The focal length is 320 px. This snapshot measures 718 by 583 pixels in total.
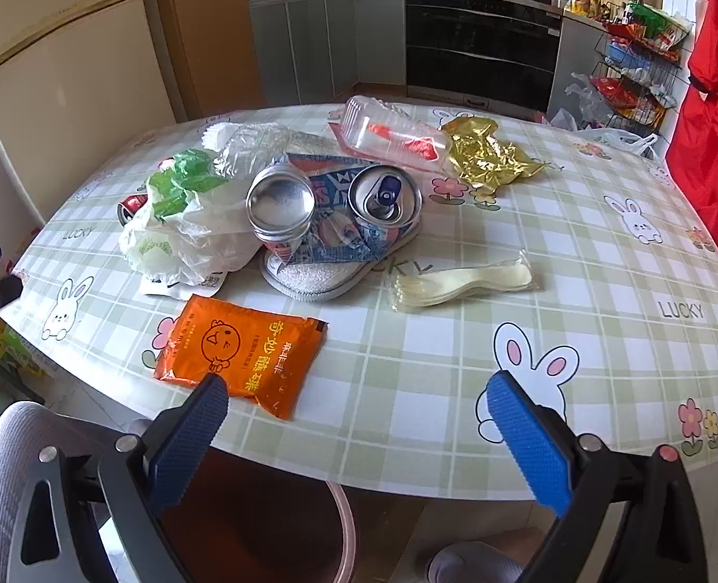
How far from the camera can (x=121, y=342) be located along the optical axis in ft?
0.780

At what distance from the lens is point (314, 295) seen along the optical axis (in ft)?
0.801

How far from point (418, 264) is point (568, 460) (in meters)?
0.224

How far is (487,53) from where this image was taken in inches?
55.20

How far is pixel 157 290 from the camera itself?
0.272 m

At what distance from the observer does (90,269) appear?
0.304m

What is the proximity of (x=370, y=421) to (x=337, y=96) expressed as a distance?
6.331 ft

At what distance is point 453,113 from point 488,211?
0.289 m

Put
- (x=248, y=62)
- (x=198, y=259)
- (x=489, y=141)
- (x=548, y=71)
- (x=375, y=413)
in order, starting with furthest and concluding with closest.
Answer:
1. (x=548, y=71)
2. (x=248, y=62)
3. (x=489, y=141)
4. (x=198, y=259)
5. (x=375, y=413)

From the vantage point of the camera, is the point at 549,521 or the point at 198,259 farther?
the point at 549,521

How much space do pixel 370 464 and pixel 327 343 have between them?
9.2cm

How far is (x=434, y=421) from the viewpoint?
7.55 inches

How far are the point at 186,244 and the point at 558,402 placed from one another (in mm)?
300

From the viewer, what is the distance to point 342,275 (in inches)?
9.74

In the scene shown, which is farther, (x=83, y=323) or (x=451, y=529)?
(x=451, y=529)

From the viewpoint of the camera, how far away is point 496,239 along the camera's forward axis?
290 millimetres

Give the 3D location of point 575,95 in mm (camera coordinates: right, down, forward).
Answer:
(1052, -944, 1093)

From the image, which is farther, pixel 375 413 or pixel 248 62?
pixel 248 62

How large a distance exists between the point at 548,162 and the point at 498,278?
0.915 feet

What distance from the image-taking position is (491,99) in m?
1.633

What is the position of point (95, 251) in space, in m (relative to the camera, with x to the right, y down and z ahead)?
(-0.353, -0.052, 0.326)

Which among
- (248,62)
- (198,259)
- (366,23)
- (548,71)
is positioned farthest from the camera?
(366,23)

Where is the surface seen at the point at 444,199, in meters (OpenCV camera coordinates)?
(0.092, -0.099, 0.330)
